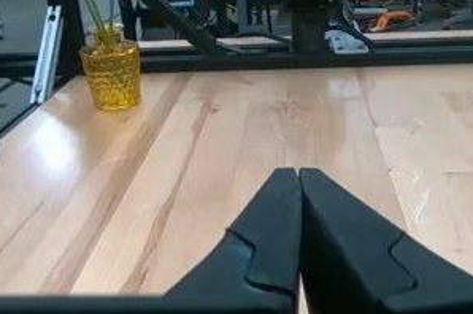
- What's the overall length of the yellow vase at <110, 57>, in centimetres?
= 9.9
